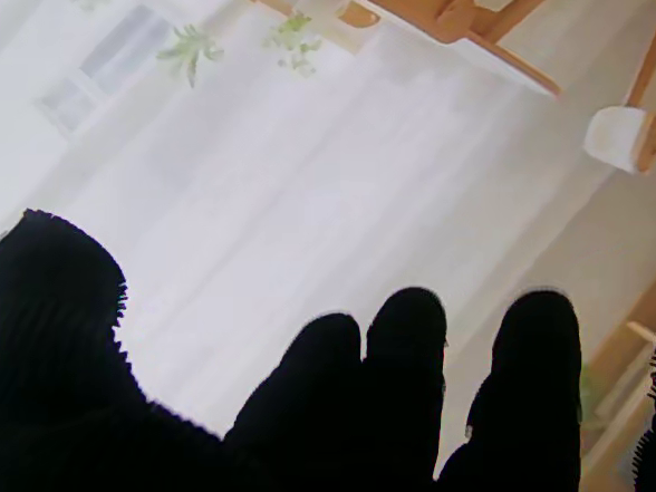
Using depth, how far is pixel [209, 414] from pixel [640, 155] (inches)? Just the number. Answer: 14.1
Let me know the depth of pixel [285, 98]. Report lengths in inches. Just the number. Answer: 20.3
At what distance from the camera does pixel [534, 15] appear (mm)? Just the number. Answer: 465
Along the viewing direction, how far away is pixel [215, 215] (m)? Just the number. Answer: 0.503
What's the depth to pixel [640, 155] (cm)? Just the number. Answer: 41.0
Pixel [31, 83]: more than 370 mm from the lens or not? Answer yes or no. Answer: yes
